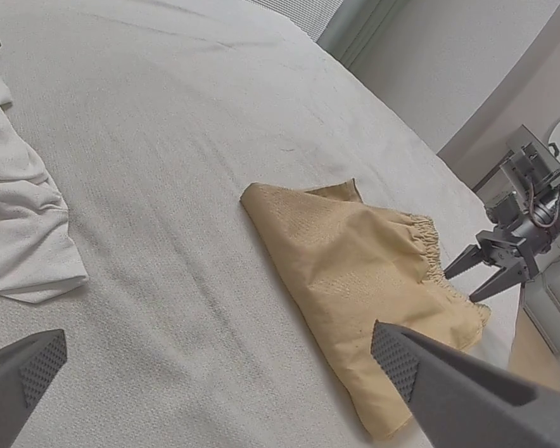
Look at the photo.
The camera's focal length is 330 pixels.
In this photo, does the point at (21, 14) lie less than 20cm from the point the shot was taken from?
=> No.
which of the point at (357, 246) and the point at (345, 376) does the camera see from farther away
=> point at (357, 246)
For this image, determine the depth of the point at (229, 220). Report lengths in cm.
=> 30.7
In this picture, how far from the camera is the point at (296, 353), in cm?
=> 26.1
